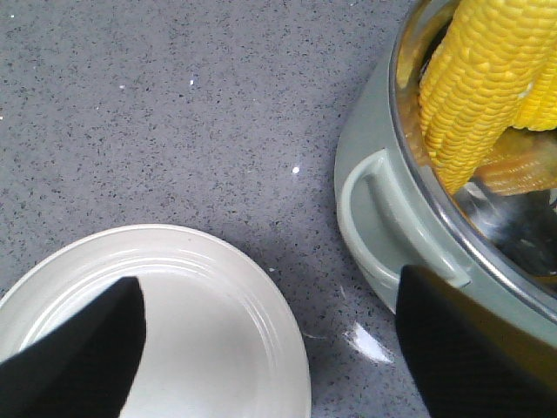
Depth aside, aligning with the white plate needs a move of three centimetres left and twelve centimetres down.
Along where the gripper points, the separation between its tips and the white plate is twelve centimetres.
